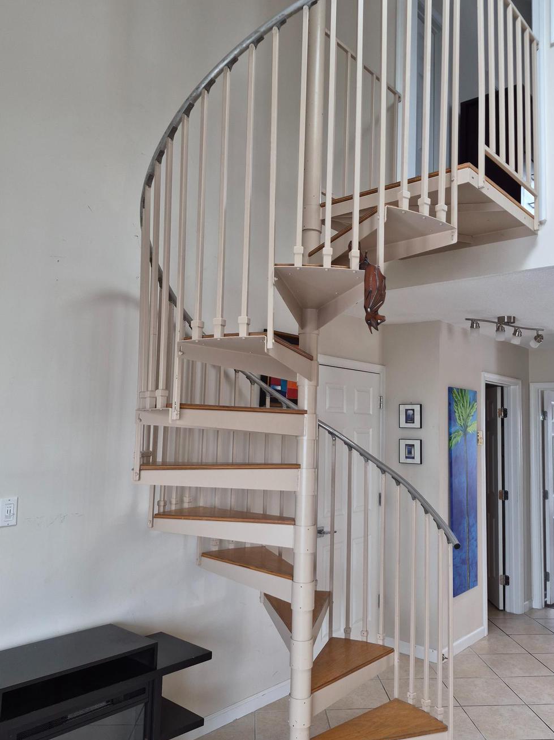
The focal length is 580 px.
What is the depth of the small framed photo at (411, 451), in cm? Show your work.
Opposite edges: (410, 439), (410, 464)
Real size ~ 19.2 cm
Apparent size = 464 - 439 = 25 px
Depth = focal length * real size / apparent size = 580 * 19.2 / 25 = 445.4 cm
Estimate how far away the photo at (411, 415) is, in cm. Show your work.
Opposite edges: (410, 403), (410, 429)
Real size ~ 19.2 cm
Apparent size = 429 - 403 = 26 px
Depth = focal length * real size / apparent size = 580 * 19.2 / 26 = 428.3 cm
